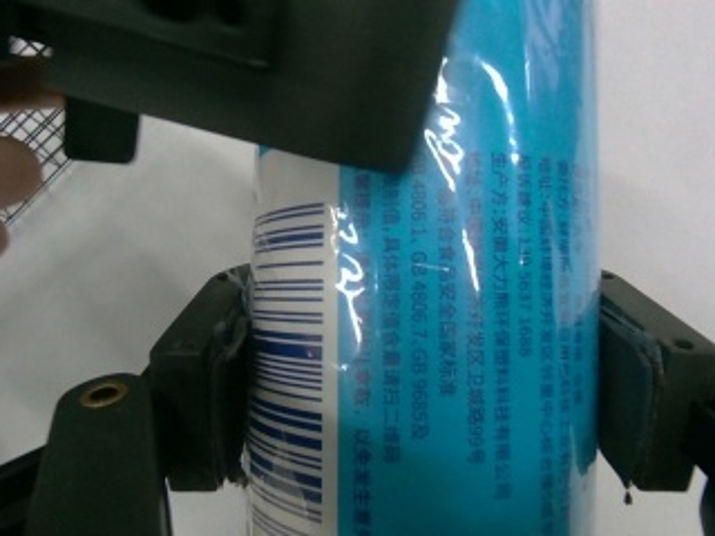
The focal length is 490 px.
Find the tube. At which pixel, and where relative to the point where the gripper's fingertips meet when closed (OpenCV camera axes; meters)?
(430,369), offset (-0.002, 0.006, -0.053)

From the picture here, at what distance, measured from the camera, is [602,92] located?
0.655ft

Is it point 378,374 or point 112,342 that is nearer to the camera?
point 378,374

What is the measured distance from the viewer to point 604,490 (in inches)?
6.16

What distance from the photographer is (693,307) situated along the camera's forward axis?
0.166m

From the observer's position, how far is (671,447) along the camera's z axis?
6.8cm

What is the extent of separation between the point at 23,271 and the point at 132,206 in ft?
0.218

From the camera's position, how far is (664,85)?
19.4 cm

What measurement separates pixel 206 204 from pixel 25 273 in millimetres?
103

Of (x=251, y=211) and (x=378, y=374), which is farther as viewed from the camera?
(x=251, y=211)

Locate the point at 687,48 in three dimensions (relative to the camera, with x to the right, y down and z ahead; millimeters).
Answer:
(137, -91, 197)

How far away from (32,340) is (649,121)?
29.1cm

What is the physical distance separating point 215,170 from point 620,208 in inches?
7.09

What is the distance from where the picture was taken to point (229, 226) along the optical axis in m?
0.226

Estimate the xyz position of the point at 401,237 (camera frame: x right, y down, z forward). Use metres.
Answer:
(0.005, -0.004, 0.059)

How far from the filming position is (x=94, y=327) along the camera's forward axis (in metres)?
0.227

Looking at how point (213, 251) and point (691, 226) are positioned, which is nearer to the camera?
point (691, 226)

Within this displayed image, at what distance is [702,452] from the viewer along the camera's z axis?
0.215 feet
